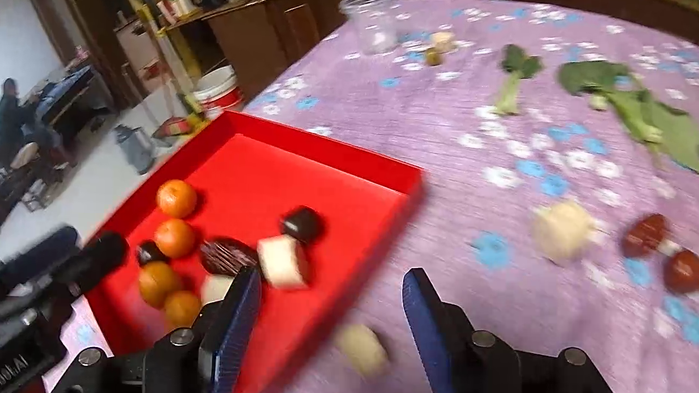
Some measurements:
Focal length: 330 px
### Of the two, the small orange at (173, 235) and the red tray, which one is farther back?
The red tray

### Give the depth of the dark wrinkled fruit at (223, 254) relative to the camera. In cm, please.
21 cm

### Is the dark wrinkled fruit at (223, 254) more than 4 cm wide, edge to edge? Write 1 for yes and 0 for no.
0

